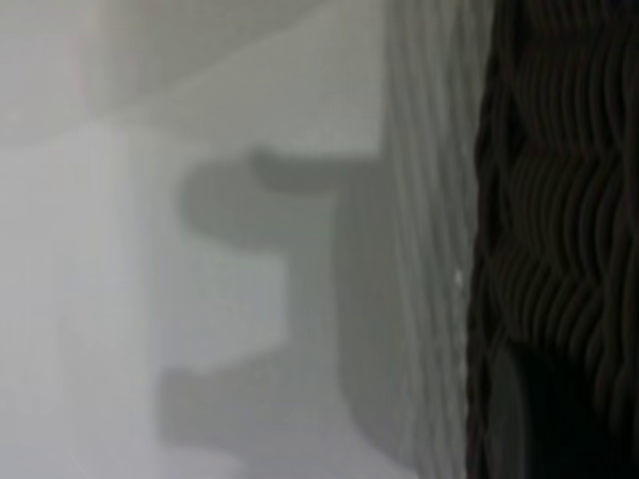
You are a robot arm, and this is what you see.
depth reading for the surface at (408, 415) (inches): 9
the surface at (72, 460) distance from lens (inches): 8
the surface at (414, 336) camera depth (inches): 8
spatial distance the surface at (72, 460) to the surface at (68, 166) (inches): 4
range to the surface at (266, 354) (inches): 8
the surface at (77, 401) camera distance (inches): 8
direct distance the surface at (266, 354)–the surface at (408, 415) (inches): 2
the surface at (77, 401) / the surface at (414, 336) distance (inches): 5
